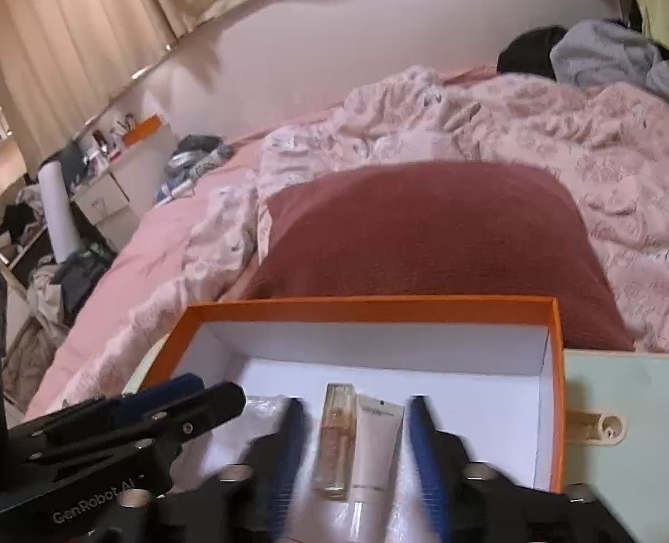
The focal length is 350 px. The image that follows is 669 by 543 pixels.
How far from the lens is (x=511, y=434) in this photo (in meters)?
0.15

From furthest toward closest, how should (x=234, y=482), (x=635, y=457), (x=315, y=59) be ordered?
(x=315, y=59)
(x=635, y=457)
(x=234, y=482)

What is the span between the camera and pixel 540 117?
0.54 m

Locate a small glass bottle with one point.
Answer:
(336, 447)

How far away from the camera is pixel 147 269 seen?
886mm

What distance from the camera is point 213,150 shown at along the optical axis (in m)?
1.33

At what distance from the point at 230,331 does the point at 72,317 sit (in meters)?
1.62

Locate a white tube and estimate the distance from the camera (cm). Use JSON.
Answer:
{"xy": [372, 463], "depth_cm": 16.1}

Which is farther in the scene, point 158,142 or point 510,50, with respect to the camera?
point 158,142

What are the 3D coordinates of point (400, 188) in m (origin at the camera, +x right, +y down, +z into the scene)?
(0.049, -0.064, 0.254)

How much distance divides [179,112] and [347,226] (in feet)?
4.77

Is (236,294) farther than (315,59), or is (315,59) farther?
(315,59)

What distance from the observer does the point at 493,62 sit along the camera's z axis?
88.9 cm

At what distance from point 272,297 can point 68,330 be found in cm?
167.0

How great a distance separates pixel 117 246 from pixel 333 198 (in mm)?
1551

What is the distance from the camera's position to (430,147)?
438 mm

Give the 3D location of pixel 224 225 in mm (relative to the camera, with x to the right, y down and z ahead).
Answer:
(-208, -91, 626)

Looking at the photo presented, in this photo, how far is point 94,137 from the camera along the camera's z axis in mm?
1459

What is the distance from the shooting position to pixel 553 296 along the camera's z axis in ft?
0.59
